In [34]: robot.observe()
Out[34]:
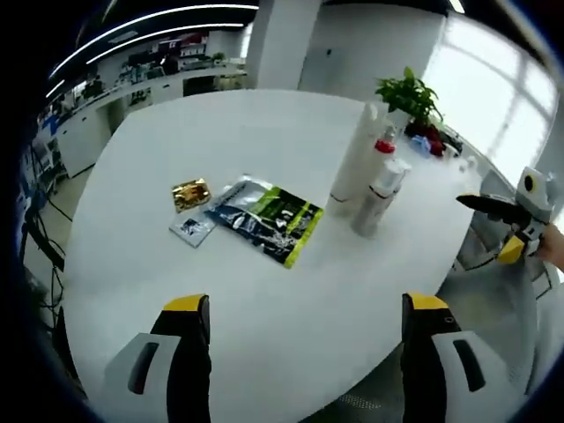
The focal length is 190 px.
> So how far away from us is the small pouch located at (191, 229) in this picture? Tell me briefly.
Around 228 millimeters.
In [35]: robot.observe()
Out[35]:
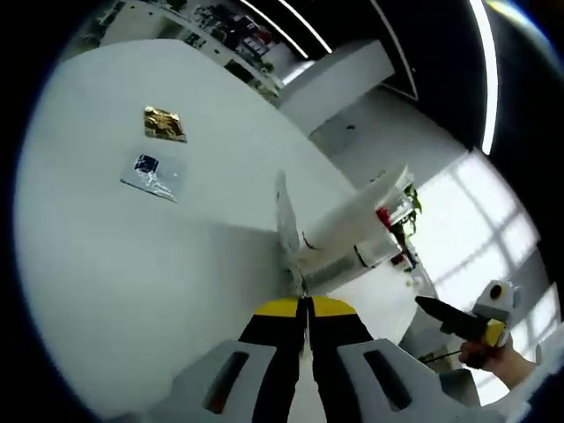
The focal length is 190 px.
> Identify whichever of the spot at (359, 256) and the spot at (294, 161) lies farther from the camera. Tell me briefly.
Probably the spot at (294, 161).
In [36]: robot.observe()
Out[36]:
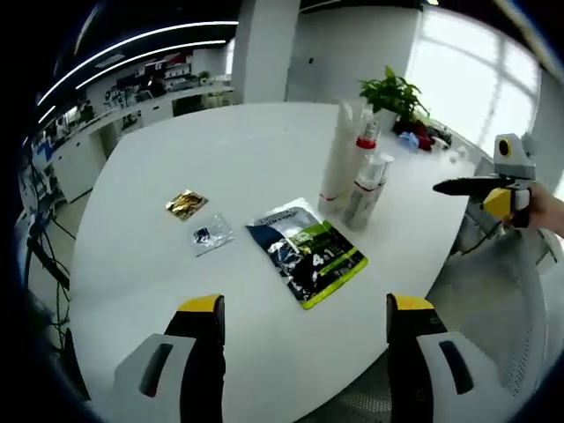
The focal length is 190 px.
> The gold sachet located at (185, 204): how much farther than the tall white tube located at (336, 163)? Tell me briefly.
By about 38 millimeters.
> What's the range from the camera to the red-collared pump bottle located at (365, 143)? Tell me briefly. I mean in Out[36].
Roughly 256 millimeters from the viewpoint.
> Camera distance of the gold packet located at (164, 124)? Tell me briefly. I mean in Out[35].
Maybe 176 millimeters.
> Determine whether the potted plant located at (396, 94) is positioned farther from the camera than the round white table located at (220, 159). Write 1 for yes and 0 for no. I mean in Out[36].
1
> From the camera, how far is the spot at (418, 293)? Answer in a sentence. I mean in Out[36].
The camera is 220 millimeters from the spot at (418, 293).
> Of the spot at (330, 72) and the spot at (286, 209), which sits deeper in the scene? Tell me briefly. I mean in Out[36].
Probably the spot at (330, 72).
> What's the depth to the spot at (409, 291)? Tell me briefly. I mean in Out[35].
Roughly 952 millimeters from the viewpoint.
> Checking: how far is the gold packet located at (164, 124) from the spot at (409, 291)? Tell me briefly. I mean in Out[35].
Just about 1301 millimeters.
